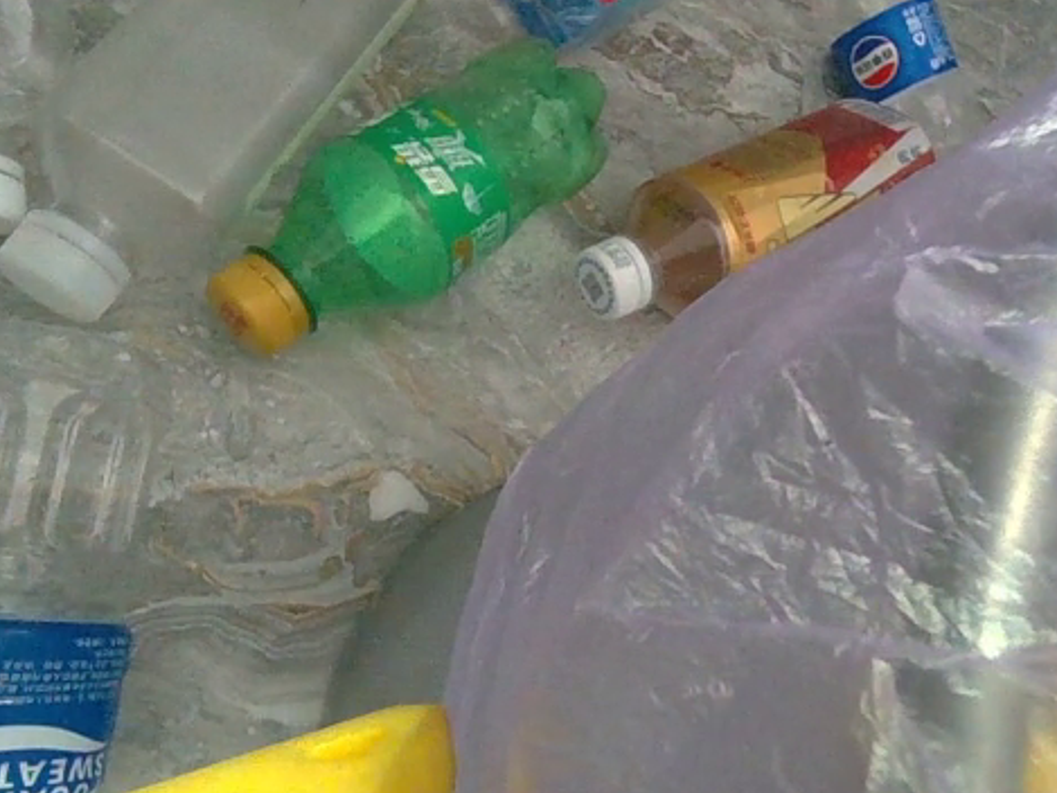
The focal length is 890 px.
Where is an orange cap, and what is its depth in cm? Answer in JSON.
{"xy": [262, 309], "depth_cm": 26.8}
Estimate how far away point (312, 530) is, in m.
0.30
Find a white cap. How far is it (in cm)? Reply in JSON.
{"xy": [52, 257], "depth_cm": 24.3}
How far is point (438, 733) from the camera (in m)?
0.09
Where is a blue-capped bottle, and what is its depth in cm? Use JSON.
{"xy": [889, 55], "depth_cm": 46.2}
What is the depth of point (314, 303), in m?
0.28
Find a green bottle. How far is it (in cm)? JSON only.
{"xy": [409, 201], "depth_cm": 28.2}
